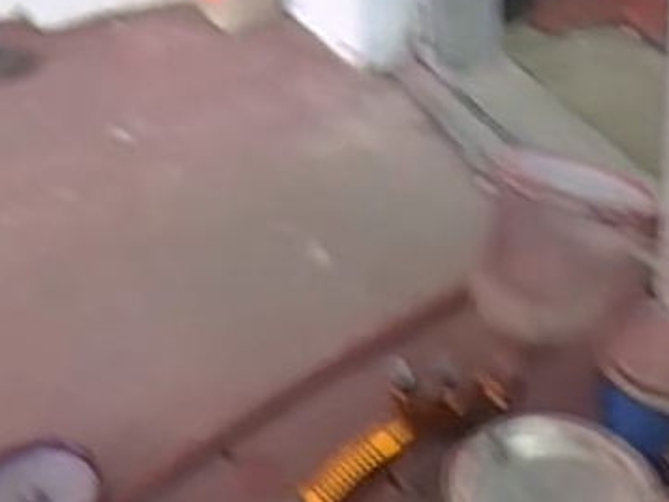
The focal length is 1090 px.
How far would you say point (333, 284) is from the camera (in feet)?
3.676

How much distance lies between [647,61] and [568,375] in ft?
2.694

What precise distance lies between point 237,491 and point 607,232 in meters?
0.319

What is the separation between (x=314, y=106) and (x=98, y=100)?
324mm

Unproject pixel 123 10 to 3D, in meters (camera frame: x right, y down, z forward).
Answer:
(-0.359, -0.408, 1.825)

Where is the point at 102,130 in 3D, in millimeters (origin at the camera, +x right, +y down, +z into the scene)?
(-313, -162, 1448)

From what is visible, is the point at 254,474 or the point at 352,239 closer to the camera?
the point at 254,474

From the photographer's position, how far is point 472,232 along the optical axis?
111.7 centimetres

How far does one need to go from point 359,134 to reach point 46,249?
0.393 metres

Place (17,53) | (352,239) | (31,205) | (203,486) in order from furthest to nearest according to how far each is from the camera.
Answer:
(17,53)
(31,205)
(352,239)
(203,486)

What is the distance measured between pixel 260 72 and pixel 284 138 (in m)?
0.244

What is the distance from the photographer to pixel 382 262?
1124 millimetres

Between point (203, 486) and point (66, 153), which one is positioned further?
point (66, 153)

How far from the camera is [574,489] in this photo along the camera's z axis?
2.016ft

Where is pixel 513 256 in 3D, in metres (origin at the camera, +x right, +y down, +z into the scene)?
(0.108, 0.003, 0.668)

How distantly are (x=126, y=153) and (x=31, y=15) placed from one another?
644mm

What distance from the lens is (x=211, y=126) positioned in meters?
1.411

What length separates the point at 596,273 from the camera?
658 mm

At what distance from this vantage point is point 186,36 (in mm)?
1696

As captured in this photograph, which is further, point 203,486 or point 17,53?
point 17,53

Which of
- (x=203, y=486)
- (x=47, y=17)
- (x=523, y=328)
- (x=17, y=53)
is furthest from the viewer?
(x=47, y=17)

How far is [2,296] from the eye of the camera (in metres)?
1.202

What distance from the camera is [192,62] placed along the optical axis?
5.286ft
